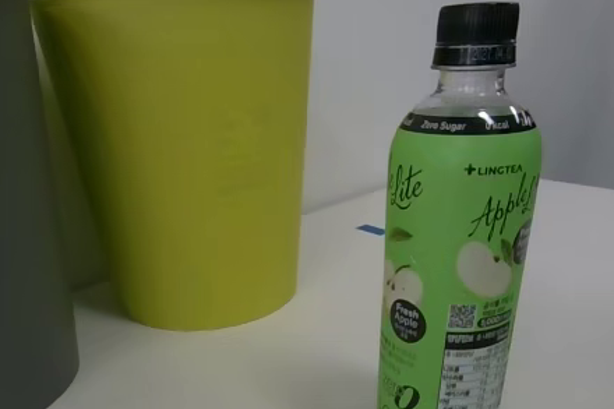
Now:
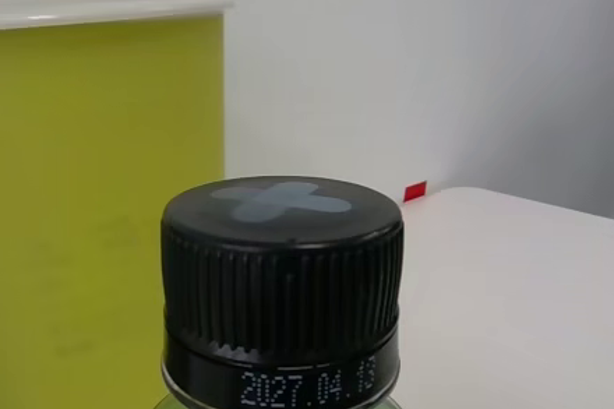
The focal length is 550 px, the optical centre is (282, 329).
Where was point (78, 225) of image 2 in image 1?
[243, 105]
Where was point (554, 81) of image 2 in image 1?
[530, 85]
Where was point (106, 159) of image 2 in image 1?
[261, 66]
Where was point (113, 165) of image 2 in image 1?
[264, 70]
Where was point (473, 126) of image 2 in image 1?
hidden
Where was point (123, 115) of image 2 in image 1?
[273, 41]
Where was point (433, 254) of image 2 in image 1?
hidden
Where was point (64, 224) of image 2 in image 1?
[236, 103]
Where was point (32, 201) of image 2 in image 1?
[222, 87]
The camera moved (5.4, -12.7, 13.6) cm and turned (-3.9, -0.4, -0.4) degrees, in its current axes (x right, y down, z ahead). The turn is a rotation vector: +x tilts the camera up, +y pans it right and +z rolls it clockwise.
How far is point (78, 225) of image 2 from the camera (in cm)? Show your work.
In image 1: (243, 105)
Lens distortion: small
Without the rotation = (243, 105) rotated by (3.9, 0.4, 0.4) degrees = (247, 60)
Shift in x = 247 - 78 = 169 px
Pixels from centre = 247 - 282 = -35 px
Depth = (focal length * move right - pixels from centre * move ahead) / shift = (550 * 5.4 - (-35) * 13.6) / 169 = (2970 - (-476)) / 169 = 3446 / 169 = 20.4 cm
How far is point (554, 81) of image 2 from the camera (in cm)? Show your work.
In image 1: (530, 85)
Lens distortion: small
Without the rotation = (530, 85) rotated by (3.9, 0.4, 0.4) degrees = (545, 40)
Shift in y = 40 - 81 = -41 px
Pixels from centre = 40 - 329 = -289 px
Depth = (focal length * move down - pixels from centre * move ahead) / shift = (550 * (-12.7) - (-289) * 13.6) / (-41) = (-6985 - (-3930.4)) / (-41) = -3054.6 / (-41) = 74.5 cm
